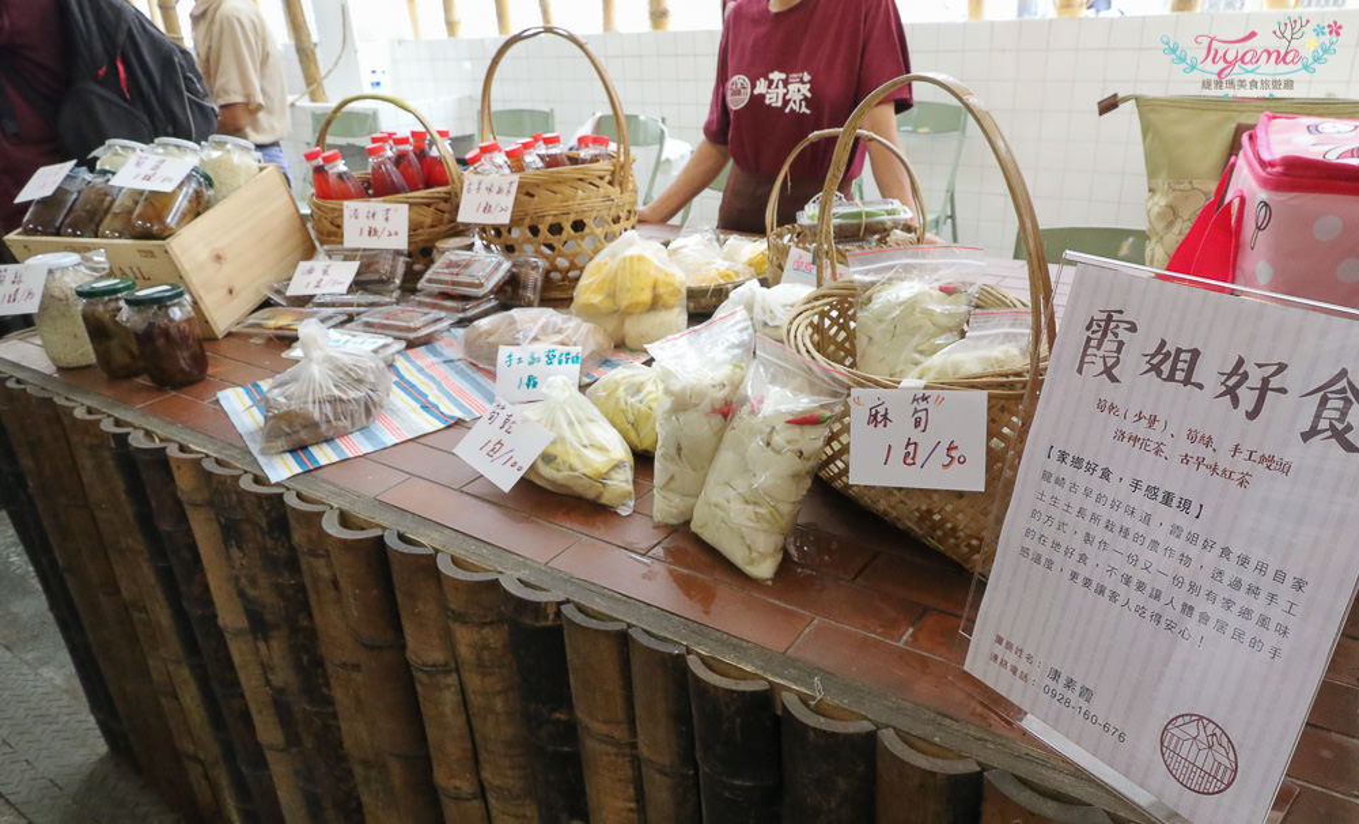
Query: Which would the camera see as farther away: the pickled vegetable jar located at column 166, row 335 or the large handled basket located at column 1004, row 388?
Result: pickled vegetable jar
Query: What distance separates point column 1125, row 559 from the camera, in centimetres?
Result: 66.8
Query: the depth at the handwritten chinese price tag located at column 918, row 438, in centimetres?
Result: 84.7
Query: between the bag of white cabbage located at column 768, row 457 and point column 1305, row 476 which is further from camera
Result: bag of white cabbage located at column 768, row 457
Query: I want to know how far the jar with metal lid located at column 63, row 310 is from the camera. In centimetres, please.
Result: 145.2
